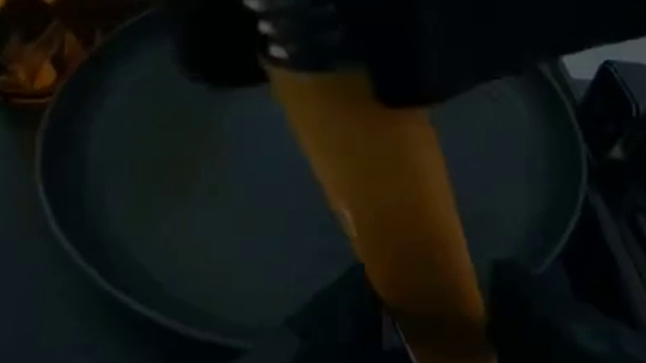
**What's the z-distance of pixel (x=536, y=180) from the camera?
(A) 12.8 cm (B) 27.3 cm (C) 6.0 cm**
B

**Measure how far the round black plate near (x=192, y=190) and pixel (x=0, y=183) are from each other.
(A) 9.2 cm (B) 13.9 cm**
A

**Is the round black plate near (x=192, y=190) nearer the camera than pixel (x=270, y=287), or is it the reverse?
(A) pixel (x=270, y=287) (B) the round black plate near (x=192, y=190)**
A

**Pixel (x=102, y=358) to pixel (x=526, y=139), how far?
(A) 23.2 cm (B) 11.2 cm**
A

